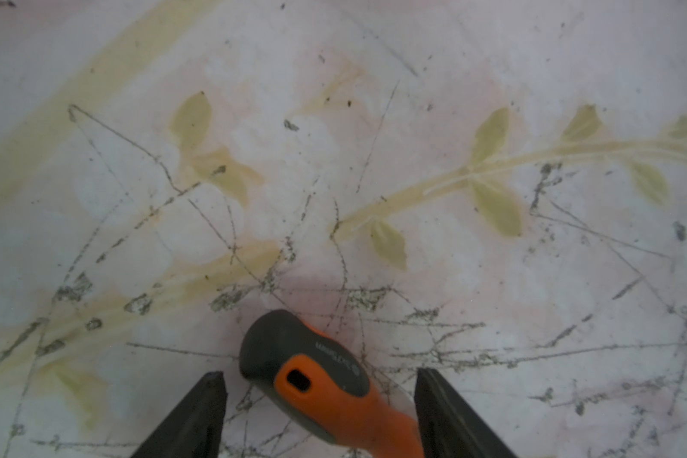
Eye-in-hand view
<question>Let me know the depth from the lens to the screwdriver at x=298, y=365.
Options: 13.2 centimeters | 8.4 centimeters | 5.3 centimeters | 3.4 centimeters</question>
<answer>8.4 centimeters</answer>
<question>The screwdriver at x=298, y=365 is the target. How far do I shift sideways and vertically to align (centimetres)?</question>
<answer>Left: 0.6 centimeters, then up: 1.6 centimeters.</answer>
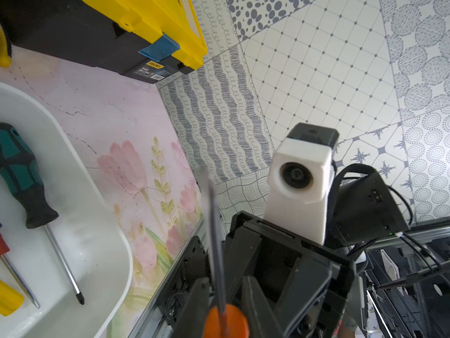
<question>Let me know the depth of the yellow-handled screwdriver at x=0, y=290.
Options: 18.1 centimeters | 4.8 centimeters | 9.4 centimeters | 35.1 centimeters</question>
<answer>18.1 centimeters</answer>
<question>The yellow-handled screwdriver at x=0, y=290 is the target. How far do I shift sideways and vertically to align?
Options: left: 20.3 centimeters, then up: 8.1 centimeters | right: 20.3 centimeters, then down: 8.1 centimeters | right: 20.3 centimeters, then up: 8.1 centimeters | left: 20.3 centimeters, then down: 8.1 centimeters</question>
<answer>left: 20.3 centimeters, then down: 8.1 centimeters</answer>
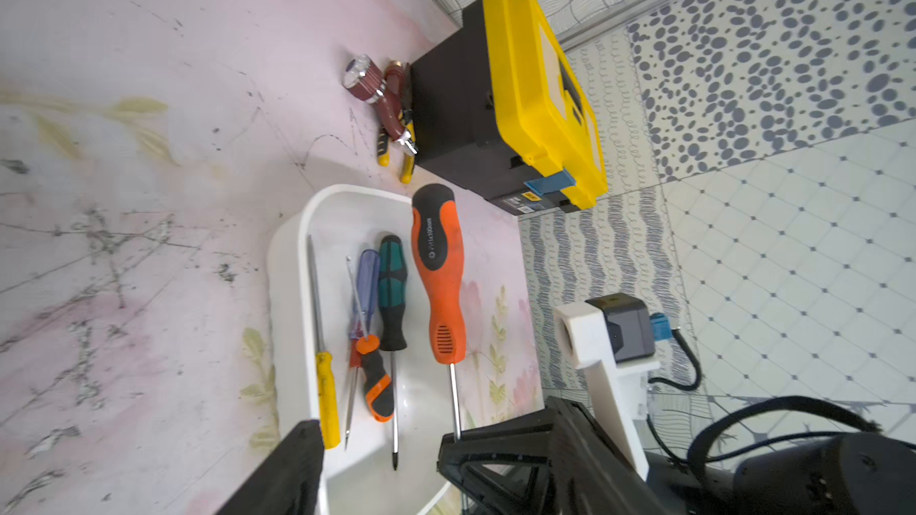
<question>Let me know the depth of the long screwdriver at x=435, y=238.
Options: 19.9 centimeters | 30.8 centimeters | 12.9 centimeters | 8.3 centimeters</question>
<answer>19.9 centimeters</answer>
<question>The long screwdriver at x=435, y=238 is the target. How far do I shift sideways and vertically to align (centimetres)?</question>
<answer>Left: 0.1 centimeters, then up: 0.1 centimeters.</answer>
